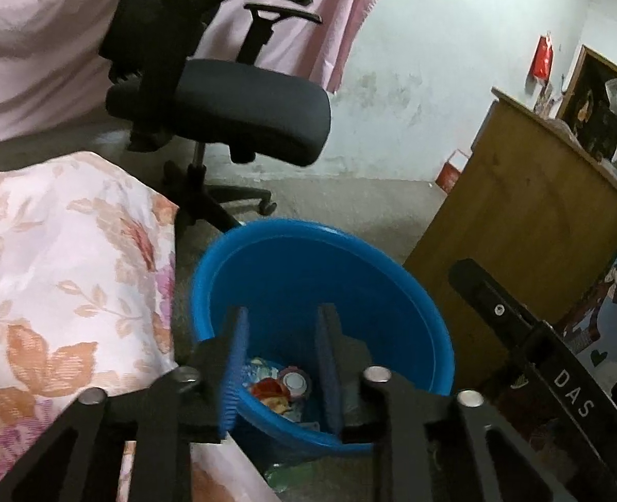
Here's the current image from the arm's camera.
<question>Is the camera more than 0.11 m away from point (202, 452)? Reply YES or NO.</question>
<answer>YES</answer>
<question>Distance of point (394, 455) from the lens? Roughly is fine.</question>
<answer>0.05 m or so.</answer>
<question>how far behind point (250, 119), depth-wise, is point (525, 216)? Roughly is fine.</question>
<answer>It's 0.10 m deeper.</answer>
<question>Where along the depth axis is point (273, 323), counting from the camera? Roughly is fine.</question>
<answer>Estimated at 0.44 m.</answer>
<question>Does the gap between the lens and point (379, 78) exceed 0.8 m? Reply YES or NO.</question>
<answer>YES</answer>
<question>Find the depth of point (307, 15). Roughly is fine.</question>
<answer>0.69 m or so.</answer>
